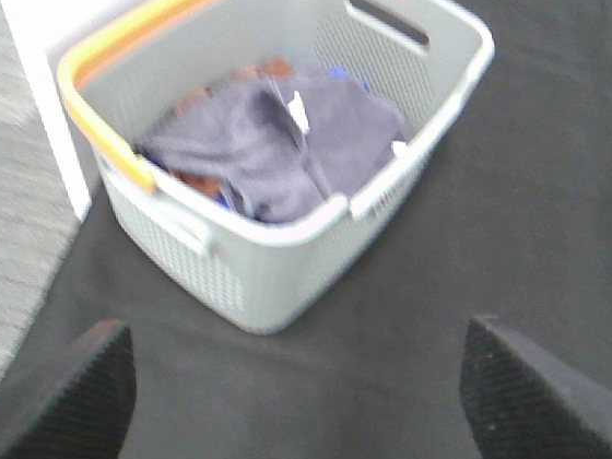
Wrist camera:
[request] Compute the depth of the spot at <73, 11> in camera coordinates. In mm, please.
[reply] ~517 mm
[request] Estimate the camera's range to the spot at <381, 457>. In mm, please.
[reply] ~491 mm
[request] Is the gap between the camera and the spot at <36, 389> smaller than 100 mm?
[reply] yes
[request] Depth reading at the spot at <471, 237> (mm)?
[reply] ~644 mm
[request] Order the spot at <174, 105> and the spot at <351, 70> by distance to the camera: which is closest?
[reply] the spot at <174, 105>
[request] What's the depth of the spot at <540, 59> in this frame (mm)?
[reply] ~861 mm
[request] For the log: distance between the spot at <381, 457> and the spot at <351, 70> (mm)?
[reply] ~457 mm
